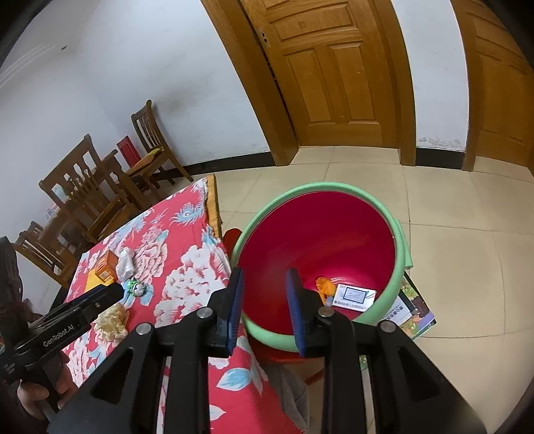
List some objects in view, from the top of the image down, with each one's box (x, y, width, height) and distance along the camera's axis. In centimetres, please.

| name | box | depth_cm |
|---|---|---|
| wooden chair | [131, 99, 62, 99] | 157.6 |
| red box | [117, 136, 24, 32] | 191.5 |
| white plastic bag | [116, 247, 19, 35] | 30.0 |
| orange box | [94, 250, 24, 32] | 29.8 |
| colorful book | [360, 271, 76, 99] | 32.0 |
| orange plastic toy | [315, 277, 21, 27] | 43.7 |

